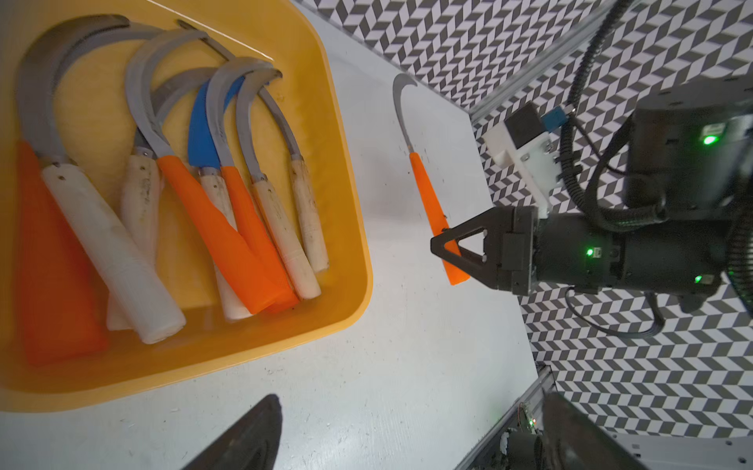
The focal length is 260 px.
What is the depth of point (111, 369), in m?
0.166
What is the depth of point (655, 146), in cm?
15.7
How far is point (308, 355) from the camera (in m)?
0.287
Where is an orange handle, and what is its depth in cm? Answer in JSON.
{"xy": [239, 265], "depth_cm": 22.4}
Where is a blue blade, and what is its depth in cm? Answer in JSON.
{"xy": [202, 152], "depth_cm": 25.6}
